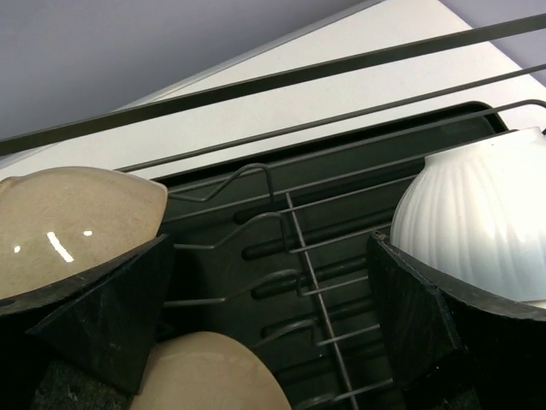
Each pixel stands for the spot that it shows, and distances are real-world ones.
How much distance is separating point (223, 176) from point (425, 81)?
9.55 inches

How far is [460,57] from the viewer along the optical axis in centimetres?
36.7

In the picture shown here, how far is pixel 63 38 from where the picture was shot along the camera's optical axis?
1.022 feet

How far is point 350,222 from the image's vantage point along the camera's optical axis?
260mm

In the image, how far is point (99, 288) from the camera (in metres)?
0.091

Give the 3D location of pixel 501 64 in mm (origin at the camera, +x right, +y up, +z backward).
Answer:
(251, 154, -360)

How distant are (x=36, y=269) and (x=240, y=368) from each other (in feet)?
0.281

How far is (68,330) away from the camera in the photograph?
0.258ft

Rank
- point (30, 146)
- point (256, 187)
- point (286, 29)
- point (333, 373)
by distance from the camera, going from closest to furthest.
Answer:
1. point (30, 146)
2. point (333, 373)
3. point (256, 187)
4. point (286, 29)

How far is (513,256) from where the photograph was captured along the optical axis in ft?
0.418

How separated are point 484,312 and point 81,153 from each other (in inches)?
14.21

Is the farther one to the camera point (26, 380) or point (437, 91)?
point (437, 91)

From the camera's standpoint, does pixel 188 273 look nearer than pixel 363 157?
Yes

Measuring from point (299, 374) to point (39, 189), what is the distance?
18.5 centimetres

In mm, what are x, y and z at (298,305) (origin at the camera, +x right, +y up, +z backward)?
(18, -71, -240)

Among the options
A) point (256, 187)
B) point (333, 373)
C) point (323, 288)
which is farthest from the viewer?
point (256, 187)

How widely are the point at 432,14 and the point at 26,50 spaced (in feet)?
1.434

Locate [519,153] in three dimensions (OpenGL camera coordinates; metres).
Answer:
(0.108, 0.023, -0.144)

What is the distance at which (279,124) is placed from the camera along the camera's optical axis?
13.25 inches

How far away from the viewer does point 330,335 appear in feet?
0.737

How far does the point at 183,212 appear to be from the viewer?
0.268 metres

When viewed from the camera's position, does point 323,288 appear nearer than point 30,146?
No
